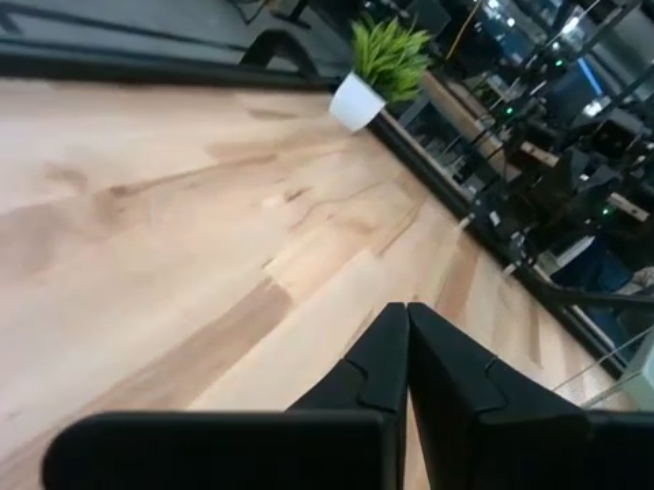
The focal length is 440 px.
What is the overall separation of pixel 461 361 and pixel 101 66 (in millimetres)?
379

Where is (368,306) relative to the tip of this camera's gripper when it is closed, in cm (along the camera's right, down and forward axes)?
(1.8, 3.6, 29.0)

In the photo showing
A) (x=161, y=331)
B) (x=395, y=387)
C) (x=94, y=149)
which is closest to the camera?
(x=395, y=387)

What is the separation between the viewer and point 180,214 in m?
0.321

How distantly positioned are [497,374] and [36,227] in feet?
0.813

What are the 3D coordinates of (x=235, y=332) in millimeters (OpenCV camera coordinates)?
(-56, 54, 277)

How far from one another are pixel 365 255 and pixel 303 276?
120 millimetres

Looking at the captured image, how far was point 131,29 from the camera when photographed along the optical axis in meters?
2.304

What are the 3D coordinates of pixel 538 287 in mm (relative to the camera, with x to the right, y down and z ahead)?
(386, 78, 770)

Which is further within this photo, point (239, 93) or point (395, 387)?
point (239, 93)

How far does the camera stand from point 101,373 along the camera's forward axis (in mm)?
208

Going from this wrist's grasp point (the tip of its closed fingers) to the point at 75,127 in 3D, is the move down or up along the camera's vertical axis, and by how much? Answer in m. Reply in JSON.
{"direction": "up", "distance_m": 0.099}

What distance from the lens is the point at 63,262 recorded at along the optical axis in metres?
0.236

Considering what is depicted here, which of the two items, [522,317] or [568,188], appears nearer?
[568,188]

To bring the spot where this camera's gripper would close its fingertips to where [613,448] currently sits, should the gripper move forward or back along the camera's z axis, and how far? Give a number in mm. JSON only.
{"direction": "back", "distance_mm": 75}

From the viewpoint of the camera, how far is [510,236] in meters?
0.734

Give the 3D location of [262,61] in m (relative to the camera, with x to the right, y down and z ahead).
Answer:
(-0.090, -0.261, 0.640)

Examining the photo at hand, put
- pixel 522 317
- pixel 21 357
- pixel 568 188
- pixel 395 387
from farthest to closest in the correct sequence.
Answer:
pixel 522 317 > pixel 568 188 > pixel 21 357 > pixel 395 387

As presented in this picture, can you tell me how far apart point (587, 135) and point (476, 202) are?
237 mm

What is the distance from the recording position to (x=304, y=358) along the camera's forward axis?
301 millimetres

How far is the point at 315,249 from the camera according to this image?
409mm

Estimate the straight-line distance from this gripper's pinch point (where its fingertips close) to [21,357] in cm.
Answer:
17.1

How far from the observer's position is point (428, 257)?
1.898 ft

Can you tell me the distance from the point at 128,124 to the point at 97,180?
0.083 m

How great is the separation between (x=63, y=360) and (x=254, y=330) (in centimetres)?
11.1

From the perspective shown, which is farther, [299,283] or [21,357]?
[299,283]

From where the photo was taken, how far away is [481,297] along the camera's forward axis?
1.976ft
